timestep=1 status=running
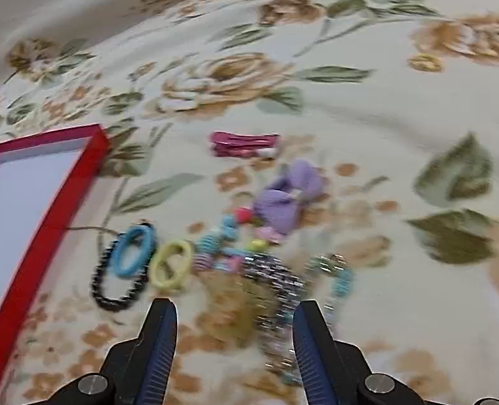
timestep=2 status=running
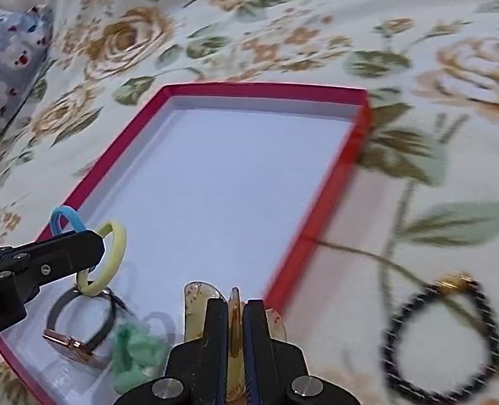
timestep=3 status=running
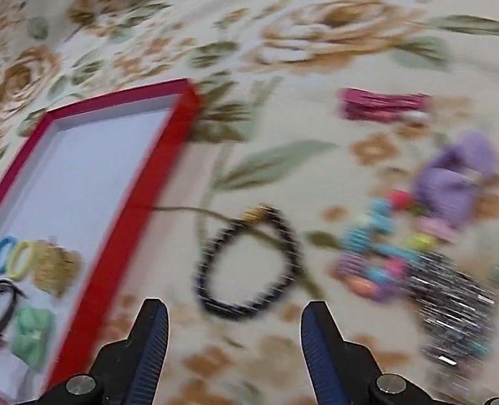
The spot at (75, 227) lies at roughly 30.2 centimetres from the camera.
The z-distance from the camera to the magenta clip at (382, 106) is 22.9 centimetres.
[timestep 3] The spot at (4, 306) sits 28.0 centimetres from the camera.
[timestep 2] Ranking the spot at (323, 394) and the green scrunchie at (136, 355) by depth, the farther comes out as the green scrunchie at (136, 355).
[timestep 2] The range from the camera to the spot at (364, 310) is 19.3 centimetres.
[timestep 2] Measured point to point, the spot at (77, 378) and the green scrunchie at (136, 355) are 5.9 centimetres apart.
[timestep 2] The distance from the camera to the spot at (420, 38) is 31.4 centimetres.
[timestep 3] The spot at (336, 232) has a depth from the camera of 20.1 centimetres.
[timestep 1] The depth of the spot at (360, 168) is 26.2 centimetres.
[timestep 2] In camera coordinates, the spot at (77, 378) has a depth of 22.8 centimetres.
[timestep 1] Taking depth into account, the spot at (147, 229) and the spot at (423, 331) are 19.3 centimetres apart.
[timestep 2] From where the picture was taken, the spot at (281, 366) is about 8.4 centimetres away.
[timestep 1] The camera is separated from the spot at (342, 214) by 24.0 centimetres.
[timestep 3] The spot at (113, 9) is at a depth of 53.1 centimetres.
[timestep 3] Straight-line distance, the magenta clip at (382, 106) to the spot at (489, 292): 13.1 centimetres.
